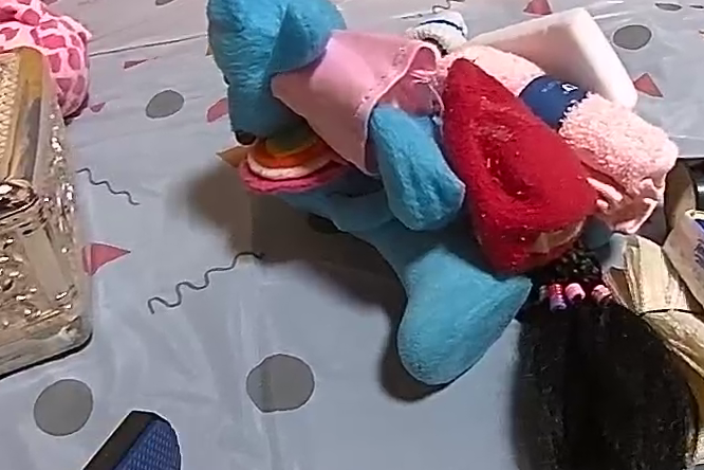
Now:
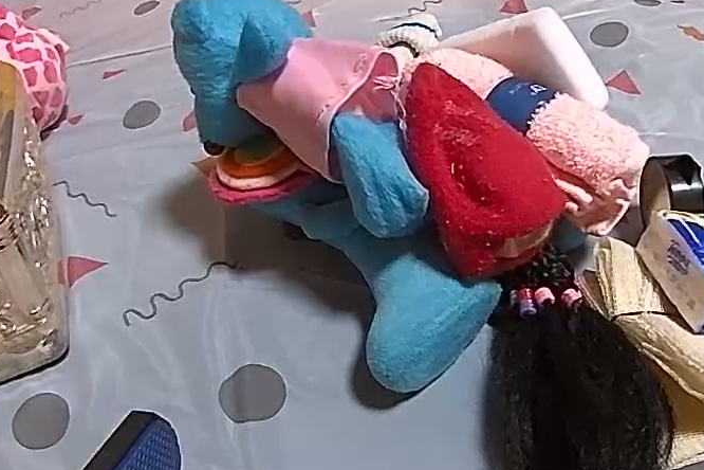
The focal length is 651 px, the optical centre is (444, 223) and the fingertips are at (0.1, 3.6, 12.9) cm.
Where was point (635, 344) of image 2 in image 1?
[663, 340]
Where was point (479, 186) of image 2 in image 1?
[515, 181]
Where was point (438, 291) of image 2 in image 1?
[470, 284]
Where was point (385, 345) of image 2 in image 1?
[417, 337]
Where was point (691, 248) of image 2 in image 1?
out of view
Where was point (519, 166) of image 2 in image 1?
[553, 163]
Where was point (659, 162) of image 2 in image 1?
[685, 163]
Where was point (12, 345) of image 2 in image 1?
[35, 330]
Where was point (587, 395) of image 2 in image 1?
[620, 388]
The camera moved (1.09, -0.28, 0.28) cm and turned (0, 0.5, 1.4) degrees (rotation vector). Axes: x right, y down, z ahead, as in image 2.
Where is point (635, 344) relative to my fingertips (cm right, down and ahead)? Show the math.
Match in image 1: (663, 340)
Lens distortion: too large to triangulate
Estimated depth: about 24.4 cm
Right of the camera: about 7.5 cm
Down from the camera: about 4.7 cm
Offset = (right, down, depth) - fingertips = (7.5, 4.7, 24.4) - (0.1, 3.6, 12.9) = (7.4, 1.1, 11.5) cm
Between the fingers? no
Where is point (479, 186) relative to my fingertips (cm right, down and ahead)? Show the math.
Match in image 1: (515, 181)
Lens distortion: small
With the camera's turn undone = (515, 181) rotated by (0, -0.5, -1.4) degrees = (508, 179)
Disparity in x = 508 - 479 = 29 px
Pixels from centre = 508 - 444 = 64 px
Depth = (focal length * move right - pixels from centre * move ahead) / disparity = (651 * 1.09 - 64 * 0.28) / 29 = (709.59 - 17.92) / 29 = 691.67 / 29 = 23.9 cm
Right of the camera = (x - centre x) * depth / focal length = (479 - 444) * 23.9 / 651 = 1.3 cm
Down from the camera = (y - centre y) * depth / focal length = (186 - 223) * 23.9 / 651 = -1.4 cm
Offset = (right, down, depth) - fingertips = (1.3, -1.4, 23.9) - (0.1, 3.6, 12.9) = (1.2, -5.0, 11.0) cm
Between the fingers? no
